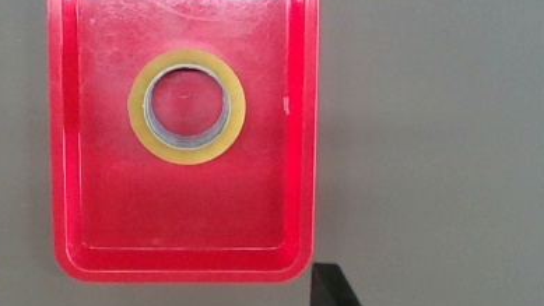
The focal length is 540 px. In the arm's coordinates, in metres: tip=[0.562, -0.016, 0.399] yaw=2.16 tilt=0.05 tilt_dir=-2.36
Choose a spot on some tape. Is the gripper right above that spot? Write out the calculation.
Tape: at (183, 150)
Going straight down, the gripper lands at: (182, 112)
Gap right in the picture ≈ 0.002 m
Gap up in the picture ≈ -0.031 m
Picture right, in the arm's axes = (cos(yaw), sin(yaw)) = (cos(2.16), sin(2.16)) = (-0.556, 0.831)
Picture up, in the arm's axes = (-sin(yaw), cos(yaw)) = (-0.831, -0.556)
Move = gap right × picture right + gap up × picture up = 0.002 × (-0.556, 0.831) + (-0.031) × (-0.831, -0.556) = (0.025, 0.019) m
Target = tip + move = (0.562, -0.016) + (0.025, 0.019) = (0.587, 0.003) m
Length of the move = √(0.025² + 0.019²) = 0.031 m
Lined up (within 0.02 m)? 0.031 ≥ 0.02, so no
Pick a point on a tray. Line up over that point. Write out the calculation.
Tray: at (186, 48)
Going straight down, the gripper lands at: (182, 112)
Gap right in the picture ≈ 0.006 m
Gap up in the picture ≈ 0.067 m
Picture right, in the arm's axes = (cos(yaw), sin(yaw)) = (cos(2.16), sin(2.16)) = (-0.556, 0.831)
Picture up, in the arm's axes = (-sin(yaw), cos(yaw)) = (-0.831, -0.556)
Move = gap right × picture right + gap up × picture up = 0.006 × (-0.556, 0.831) + 0.067 × (-0.831, -0.556) = (-0.059, -0.032) m
Target = tip + move = (0.562, -0.016) + (-0.059, -0.032) = (0.503, -0.048) m
Length of the move = √((-0.059)² + (-0.032)²) = 0.067 m
Already lined up (within 0.02 m)? 0.067 ≥ 0.02, so no
